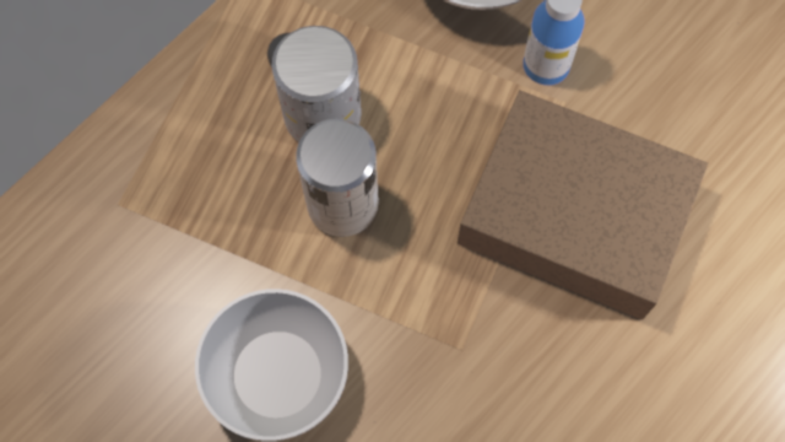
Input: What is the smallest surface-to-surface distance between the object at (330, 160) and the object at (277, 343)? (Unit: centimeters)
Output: 7.2
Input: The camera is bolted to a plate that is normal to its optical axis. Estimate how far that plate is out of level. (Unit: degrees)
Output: 19
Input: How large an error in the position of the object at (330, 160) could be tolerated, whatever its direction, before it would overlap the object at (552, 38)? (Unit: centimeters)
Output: 18.8
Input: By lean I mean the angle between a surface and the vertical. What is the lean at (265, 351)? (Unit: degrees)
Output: 90
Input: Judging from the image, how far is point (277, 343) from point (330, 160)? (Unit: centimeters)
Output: 18.0
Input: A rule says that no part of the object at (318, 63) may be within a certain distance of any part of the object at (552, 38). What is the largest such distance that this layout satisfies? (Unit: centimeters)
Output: 16.4
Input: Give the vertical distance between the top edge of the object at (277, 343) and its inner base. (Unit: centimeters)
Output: 4.8
